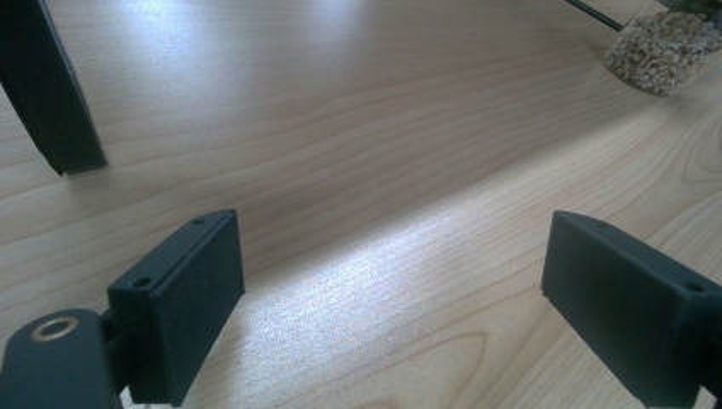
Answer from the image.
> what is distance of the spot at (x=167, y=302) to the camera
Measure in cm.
6.2
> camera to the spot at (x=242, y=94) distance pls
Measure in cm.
17.6
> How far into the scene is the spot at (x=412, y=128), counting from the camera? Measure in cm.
18.8
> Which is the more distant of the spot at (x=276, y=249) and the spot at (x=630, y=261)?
spot at (x=276, y=249)
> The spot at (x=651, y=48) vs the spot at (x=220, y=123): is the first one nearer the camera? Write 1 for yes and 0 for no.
0
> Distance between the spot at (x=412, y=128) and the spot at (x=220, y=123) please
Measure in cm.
9.2
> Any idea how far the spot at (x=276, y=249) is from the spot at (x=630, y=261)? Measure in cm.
9.9
